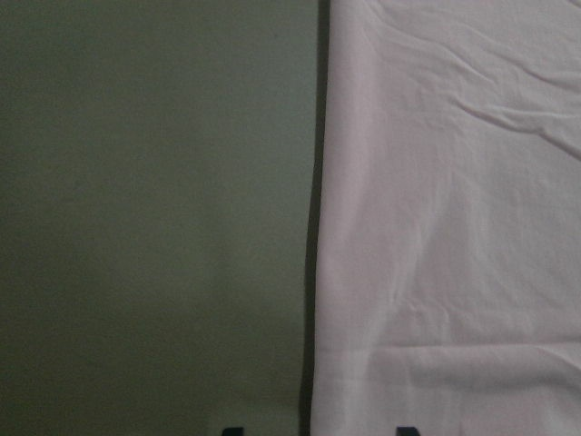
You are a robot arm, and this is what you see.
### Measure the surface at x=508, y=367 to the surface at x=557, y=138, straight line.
about 0.133 m

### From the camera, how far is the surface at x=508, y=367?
about 0.204 m

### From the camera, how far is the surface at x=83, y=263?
about 0.167 m

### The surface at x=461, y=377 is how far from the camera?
about 0.197 m

